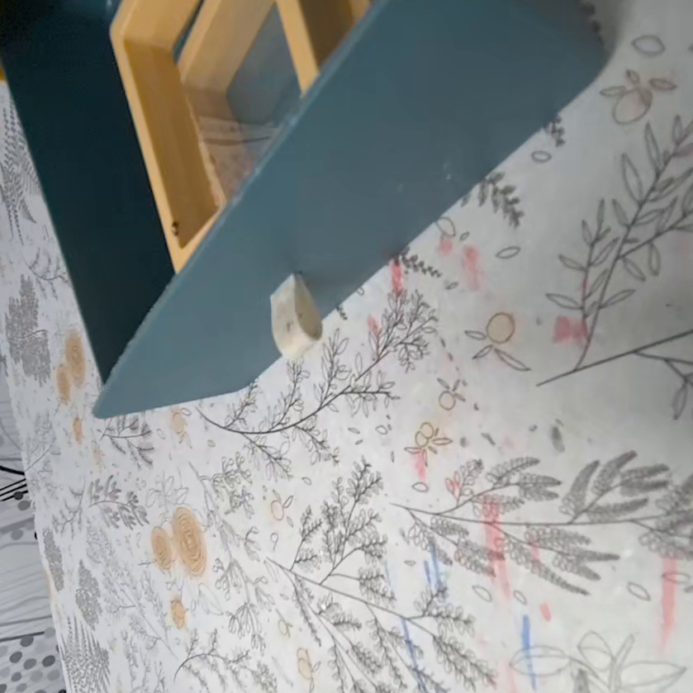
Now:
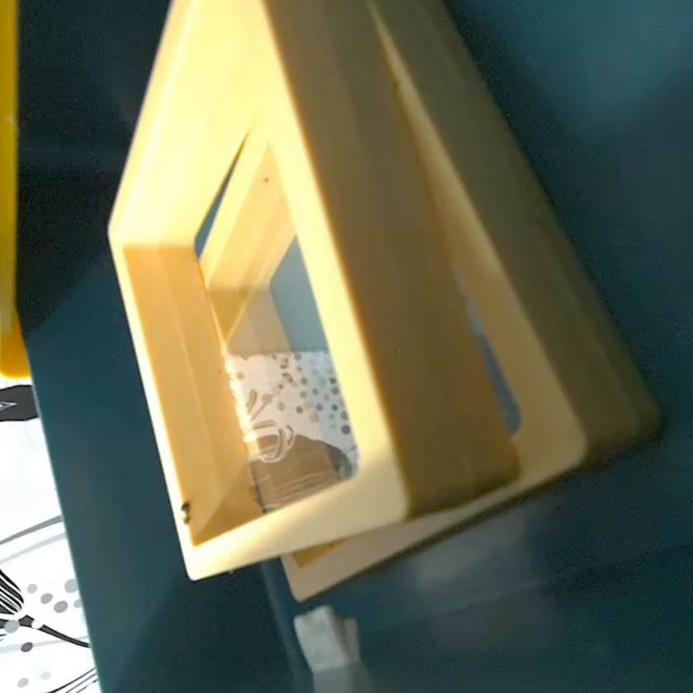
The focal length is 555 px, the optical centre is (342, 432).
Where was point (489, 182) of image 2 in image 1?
out of view
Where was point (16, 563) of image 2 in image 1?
out of view
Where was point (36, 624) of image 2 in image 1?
out of view
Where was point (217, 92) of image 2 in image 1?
out of view
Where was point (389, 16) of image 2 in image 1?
out of view
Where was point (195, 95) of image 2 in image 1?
out of view
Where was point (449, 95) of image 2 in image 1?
out of view
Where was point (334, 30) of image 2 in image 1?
out of view
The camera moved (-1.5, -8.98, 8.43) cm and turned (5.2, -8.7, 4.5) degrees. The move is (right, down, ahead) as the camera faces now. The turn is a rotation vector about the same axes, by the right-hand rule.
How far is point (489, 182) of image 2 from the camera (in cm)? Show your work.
Same point in image 1: out of view, so can't triangulate
Depth by eye ≈ 8.1 cm
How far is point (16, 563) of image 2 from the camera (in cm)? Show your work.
Same point in image 1: out of view, so can't triangulate
Depth by eye ≈ 56.7 cm
